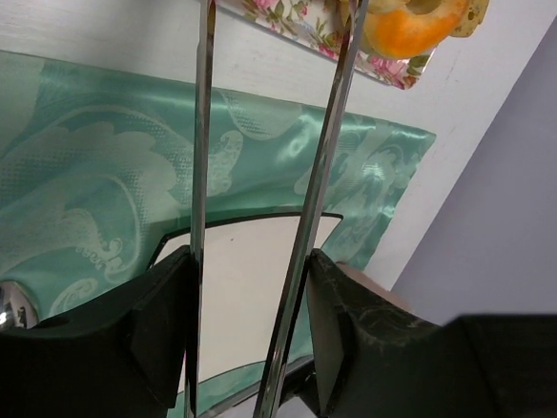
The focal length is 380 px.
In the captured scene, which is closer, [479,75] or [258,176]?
[258,176]

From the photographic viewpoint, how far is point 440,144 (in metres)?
0.544

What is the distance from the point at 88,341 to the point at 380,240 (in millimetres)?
563

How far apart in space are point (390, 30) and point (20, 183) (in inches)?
9.30

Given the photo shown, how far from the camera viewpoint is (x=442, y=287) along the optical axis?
81.5 centimetres

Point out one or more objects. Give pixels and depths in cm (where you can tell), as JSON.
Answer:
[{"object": "white square plate", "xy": [242, 286], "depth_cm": 35.4}, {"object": "ring-shaped bagel", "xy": [428, 14]}]

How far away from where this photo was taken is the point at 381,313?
82mm

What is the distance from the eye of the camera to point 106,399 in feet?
0.215

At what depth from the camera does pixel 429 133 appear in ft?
1.576

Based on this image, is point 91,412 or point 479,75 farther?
point 479,75

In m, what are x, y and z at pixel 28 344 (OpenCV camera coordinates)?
(-0.030, 0.016, 0.043)

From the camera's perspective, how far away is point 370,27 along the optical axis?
9.66 inches

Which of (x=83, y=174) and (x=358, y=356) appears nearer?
(x=358, y=356)

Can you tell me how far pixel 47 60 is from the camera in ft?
0.502

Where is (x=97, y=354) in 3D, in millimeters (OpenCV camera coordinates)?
(-31, 25, 62)

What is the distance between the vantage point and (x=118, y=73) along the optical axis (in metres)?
0.178

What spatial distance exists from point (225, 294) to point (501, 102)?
573 mm

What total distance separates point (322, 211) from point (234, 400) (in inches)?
12.70
